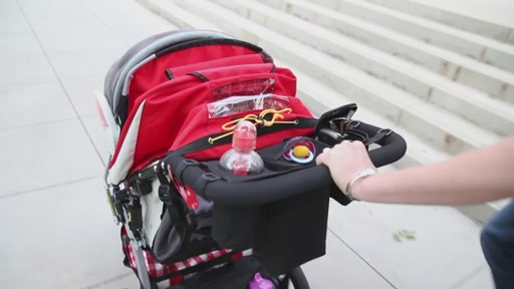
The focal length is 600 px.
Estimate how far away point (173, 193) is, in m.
1.33
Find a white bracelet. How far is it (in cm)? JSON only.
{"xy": [356, 179], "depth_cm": 114.0}
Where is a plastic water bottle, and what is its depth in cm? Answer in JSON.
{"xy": [243, 152], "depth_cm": 122.7}
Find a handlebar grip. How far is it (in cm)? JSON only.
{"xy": [281, 181], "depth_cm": 113.4}
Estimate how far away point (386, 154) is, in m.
1.28
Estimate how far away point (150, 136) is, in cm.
140.8
